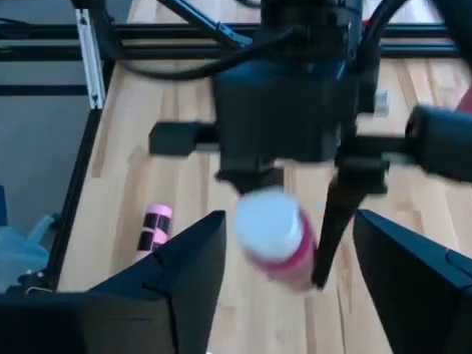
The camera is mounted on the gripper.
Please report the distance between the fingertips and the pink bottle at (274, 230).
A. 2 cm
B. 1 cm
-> A.
